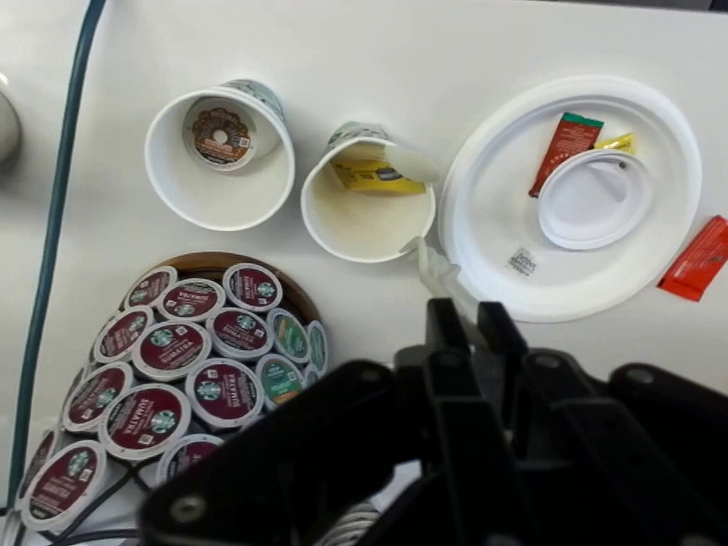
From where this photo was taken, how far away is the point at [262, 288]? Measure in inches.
About 18.3 inches.
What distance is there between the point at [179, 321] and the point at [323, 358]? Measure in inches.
About 5.8 inches.
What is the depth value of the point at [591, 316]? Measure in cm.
About 55.3 centimetres.
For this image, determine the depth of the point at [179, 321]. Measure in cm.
About 40.6 centimetres.
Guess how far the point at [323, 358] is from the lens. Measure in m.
About 0.509 metres.
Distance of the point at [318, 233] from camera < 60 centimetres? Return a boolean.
True
